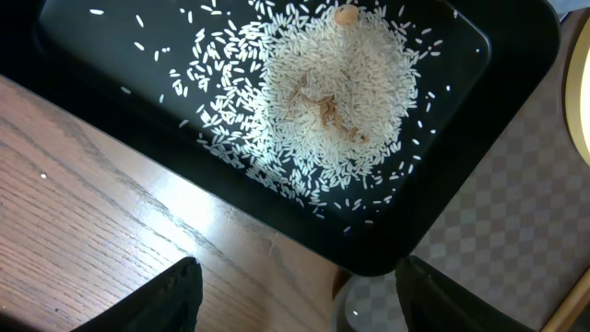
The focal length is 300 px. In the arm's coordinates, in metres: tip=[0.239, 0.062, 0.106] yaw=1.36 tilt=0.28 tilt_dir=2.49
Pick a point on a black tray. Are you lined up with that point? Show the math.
Black tray: pixel (504, 28)
Going straight down, the gripper lands at: (275, 180)
Error right in the picture ≈ 0.142 m
Error up in the picture ≈ 0.101 m
Picture right, in the arm's axes = (cos(yaw), sin(yaw)) = (cos(1.36), sin(1.36)) = (0.209, 0.978)
Picture up, in the arm's axes = (-sin(yaw), cos(yaw)) = (-0.978, 0.209)
Move = error right × picture right + error up × picture up = 0.142 × (0.209, 0.978) + 0.101 × (-0.978, 0.209) = (-0.069, 0.160) m
Goal = tip + move = (0.239, 0.062) + (-0.069, 0.160) = (0.170, 0.222) m
Length of the move = √((-0.069)² + 0.160²) = 0.174 m
Lined up (within 0.02 m)? 0.174 ≥ 0.02, so no
